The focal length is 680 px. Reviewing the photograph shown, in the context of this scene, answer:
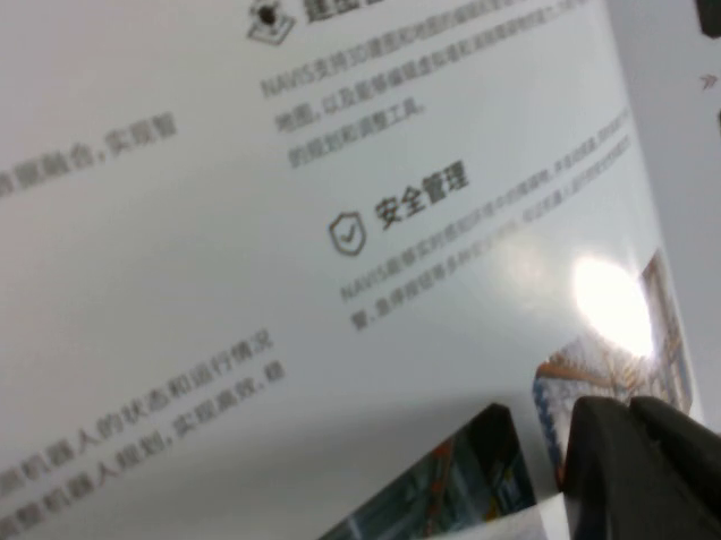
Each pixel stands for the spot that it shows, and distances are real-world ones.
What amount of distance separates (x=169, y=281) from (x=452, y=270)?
49mm

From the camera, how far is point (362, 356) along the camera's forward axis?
0.346ft

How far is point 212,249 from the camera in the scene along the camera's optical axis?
3.65 inches

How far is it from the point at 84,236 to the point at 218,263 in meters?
0.017

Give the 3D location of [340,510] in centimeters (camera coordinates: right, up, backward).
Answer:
(-0.3, -3.6, -10.2)

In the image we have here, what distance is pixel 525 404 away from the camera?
0.408 feet

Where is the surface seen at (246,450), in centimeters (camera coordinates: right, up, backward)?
(-1.6, -2.5, -9.5)

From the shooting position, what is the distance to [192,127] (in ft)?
0.301

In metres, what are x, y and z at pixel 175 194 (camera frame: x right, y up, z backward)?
(-0.024, 0.010, -0.090)

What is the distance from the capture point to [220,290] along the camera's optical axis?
0.093 metres

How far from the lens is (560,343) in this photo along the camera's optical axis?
0.132m

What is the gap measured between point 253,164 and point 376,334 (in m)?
0.032

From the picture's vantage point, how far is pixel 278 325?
98 millimetres

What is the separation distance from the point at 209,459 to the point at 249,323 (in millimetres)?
19

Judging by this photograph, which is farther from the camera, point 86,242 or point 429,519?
point 429,519

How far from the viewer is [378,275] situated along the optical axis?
10.8 centimetres

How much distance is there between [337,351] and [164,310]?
2.7 cm

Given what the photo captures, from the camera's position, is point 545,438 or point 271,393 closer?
point 271,393

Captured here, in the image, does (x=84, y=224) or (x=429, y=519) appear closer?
(x=84, y=224)

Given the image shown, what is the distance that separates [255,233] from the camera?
0.316 ft
